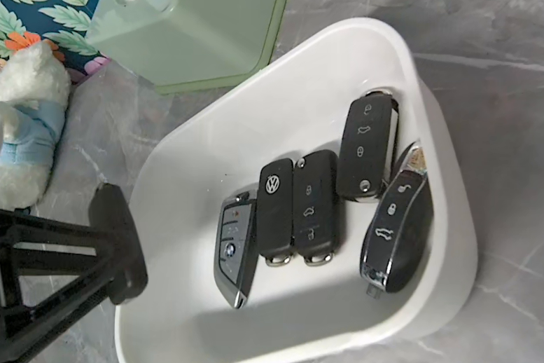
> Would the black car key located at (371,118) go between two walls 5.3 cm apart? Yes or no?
yes
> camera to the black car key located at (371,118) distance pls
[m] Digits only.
0.288
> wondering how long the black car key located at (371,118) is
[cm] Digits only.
6.4
